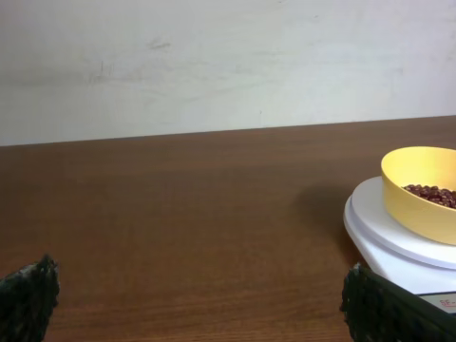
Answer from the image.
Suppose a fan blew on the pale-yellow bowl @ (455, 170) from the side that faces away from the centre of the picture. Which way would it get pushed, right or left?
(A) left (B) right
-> (A)
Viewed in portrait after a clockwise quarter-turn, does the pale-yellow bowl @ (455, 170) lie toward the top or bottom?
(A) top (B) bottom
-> (B)
